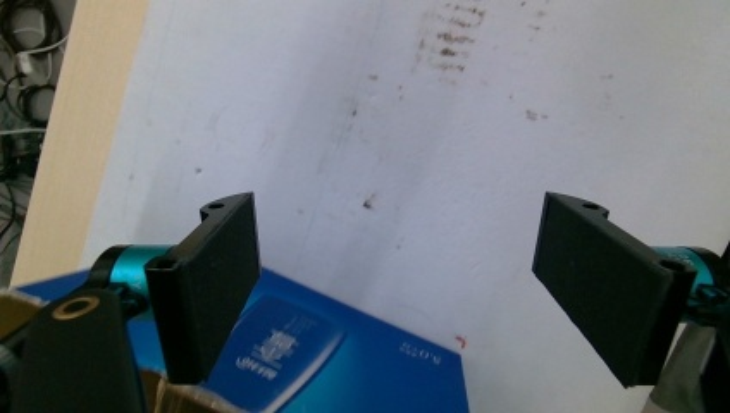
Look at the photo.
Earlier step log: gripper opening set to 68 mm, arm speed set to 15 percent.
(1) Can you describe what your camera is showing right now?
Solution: My two black gripper jaws are open above a stained white surface with a light wood-coloured edge, with a printed cardboard box at the bottom and a tangle of cables at the upper left.
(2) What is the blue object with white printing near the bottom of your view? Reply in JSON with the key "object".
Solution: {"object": "cardboard box"}
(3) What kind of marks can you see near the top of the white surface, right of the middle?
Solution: There is a cluster of short, dark brown smudges stacked in rows.
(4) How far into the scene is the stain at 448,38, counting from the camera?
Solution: ~29.1 centimetres
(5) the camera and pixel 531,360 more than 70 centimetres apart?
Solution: nope
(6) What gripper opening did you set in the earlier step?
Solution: I set the gripper opening to 68 mm.
